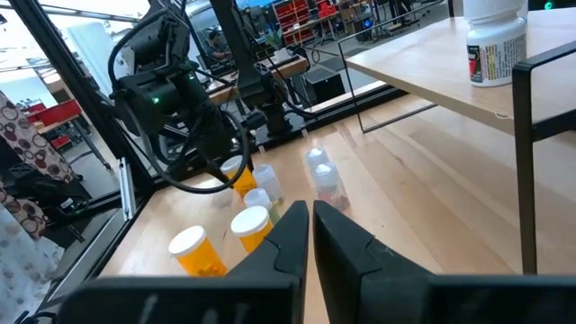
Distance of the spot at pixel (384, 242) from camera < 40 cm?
Yes.
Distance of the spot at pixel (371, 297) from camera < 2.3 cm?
No.
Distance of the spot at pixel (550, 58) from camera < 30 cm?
Yes.
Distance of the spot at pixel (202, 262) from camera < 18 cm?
No.
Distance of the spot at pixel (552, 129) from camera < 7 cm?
No.
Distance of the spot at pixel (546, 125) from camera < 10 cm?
No.
